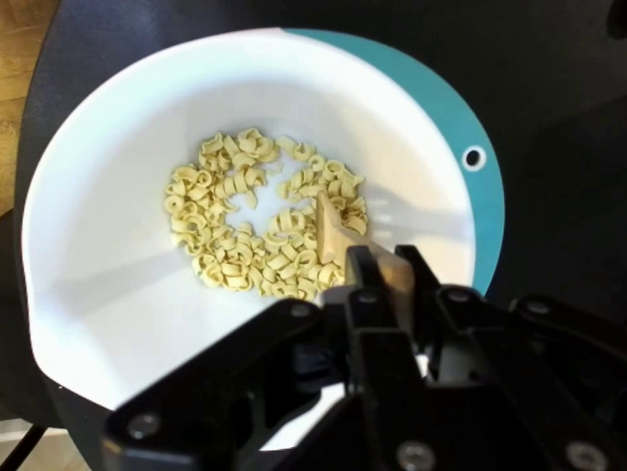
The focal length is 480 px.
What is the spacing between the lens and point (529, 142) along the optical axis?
44.4 centimetres

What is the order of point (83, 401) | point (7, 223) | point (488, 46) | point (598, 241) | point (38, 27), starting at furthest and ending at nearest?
point (38, 27), point (7, 223), point (83, 401), point (598, 241), point (488, 46)

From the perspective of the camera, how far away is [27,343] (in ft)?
2.705

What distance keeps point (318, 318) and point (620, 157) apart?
439 mm

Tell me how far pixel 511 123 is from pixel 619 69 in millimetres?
97

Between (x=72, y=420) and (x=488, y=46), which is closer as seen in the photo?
(x=488, y=46)

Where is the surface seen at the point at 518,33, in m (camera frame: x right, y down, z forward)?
(0.175, -0.173, 0.415)

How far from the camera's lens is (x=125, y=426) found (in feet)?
0.278

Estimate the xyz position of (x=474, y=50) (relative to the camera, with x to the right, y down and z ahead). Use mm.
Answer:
(139, -160, 419)

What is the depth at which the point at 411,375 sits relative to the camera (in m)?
0.092

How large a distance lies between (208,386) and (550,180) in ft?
1.447

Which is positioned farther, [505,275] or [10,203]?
[10,203]

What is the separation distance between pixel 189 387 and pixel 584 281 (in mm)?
490

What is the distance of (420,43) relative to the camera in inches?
16.46

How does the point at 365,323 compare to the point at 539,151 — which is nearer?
the point at 365,323

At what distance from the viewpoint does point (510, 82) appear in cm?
42.7

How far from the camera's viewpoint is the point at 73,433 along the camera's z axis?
1.815ft

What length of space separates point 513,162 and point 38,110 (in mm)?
445

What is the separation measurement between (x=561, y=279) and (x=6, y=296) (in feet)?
2.737

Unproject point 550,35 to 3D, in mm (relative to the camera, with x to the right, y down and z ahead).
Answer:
(202, -170, 415)

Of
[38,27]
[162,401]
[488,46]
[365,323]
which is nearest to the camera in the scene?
[162,401]

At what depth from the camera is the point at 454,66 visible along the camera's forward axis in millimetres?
424

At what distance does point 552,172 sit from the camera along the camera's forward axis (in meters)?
0.452
